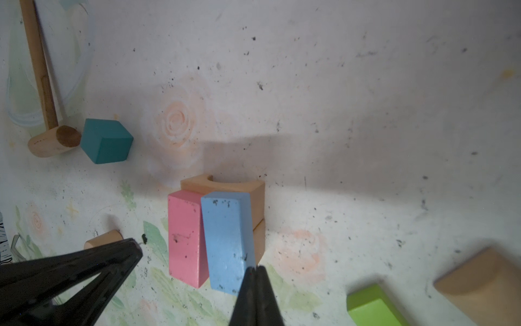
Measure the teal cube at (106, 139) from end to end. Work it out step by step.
Physical size ≈ 4.2 cm
Opposite edges: (105, 163), (108, 120)
Size in the image = sqrt((108 - 105)^2 + (163 - 120)^2) = 43 px
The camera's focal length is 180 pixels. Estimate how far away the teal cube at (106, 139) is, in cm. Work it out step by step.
Depth = focal length * physical size / size in the image = 180 * 4.2 / 43 = 17.6 cm
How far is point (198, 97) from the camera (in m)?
0.156
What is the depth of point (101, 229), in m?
0.250
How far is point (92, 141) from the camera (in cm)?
17.5
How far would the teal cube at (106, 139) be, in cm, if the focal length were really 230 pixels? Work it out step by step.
Depth = focal length * physical size / size in the image = 230 * 4.2 / 43 = 22.5 cm
